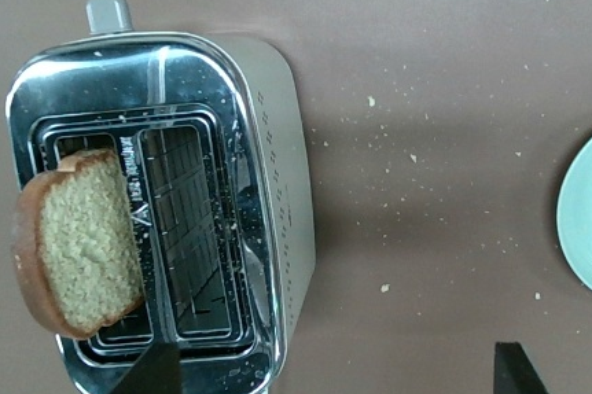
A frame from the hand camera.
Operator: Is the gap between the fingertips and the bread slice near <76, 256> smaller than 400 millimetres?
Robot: yes
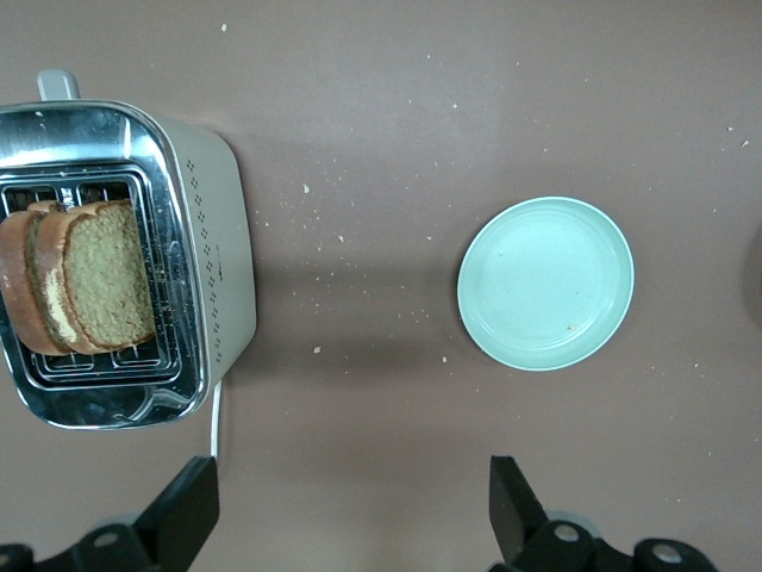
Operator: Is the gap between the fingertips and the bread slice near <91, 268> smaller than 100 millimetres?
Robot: no
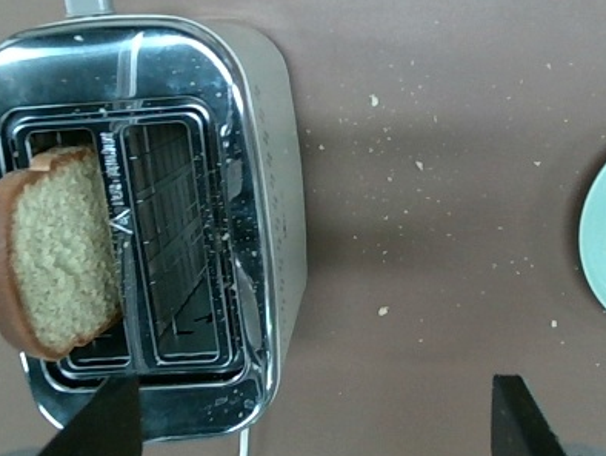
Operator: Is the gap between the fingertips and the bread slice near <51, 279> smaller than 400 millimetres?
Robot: yes
